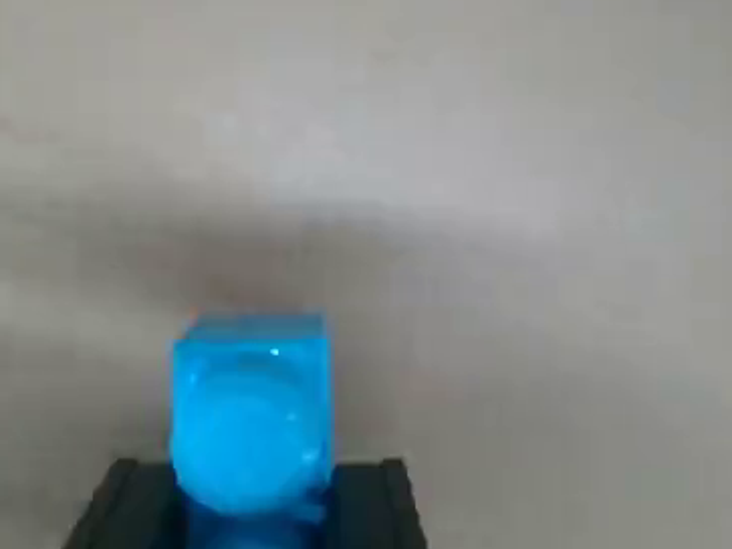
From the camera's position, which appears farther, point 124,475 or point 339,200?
point 339,200

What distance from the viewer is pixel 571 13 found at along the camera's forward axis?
27.0cm

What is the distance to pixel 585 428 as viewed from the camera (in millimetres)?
281

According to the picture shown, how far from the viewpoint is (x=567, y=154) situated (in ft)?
0.90

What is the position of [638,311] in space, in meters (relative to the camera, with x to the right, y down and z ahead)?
(0.094, 0.013, 0.279)

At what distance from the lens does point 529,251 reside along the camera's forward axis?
10.85 inches

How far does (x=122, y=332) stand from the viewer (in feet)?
0.89

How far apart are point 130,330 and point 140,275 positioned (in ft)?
0.06

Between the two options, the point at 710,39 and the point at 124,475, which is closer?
the point at 124,475

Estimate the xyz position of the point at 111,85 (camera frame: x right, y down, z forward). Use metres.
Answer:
(-0.088, -0.066, 0.264)

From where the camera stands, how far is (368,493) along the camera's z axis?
0.13 meters

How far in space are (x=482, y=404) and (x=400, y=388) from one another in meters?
0.03

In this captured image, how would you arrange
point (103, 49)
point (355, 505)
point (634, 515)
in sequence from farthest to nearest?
point (634, 515) > point (103, 49) > point (355, 505)

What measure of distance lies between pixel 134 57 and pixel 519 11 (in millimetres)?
134

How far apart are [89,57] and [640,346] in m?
0.22

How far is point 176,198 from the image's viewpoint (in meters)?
0.27

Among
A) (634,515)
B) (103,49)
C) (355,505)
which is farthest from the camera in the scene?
(634,515)

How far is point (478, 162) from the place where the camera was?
27.2 centimetres

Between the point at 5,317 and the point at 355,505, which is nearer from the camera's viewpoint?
the point at 355,505

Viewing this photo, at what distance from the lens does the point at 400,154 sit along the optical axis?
0.888 feet

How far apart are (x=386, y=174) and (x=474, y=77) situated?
0.04 m

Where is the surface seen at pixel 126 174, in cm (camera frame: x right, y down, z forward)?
(-8.4, -3.5, 26.6)

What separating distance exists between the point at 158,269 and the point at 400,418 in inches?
3.92
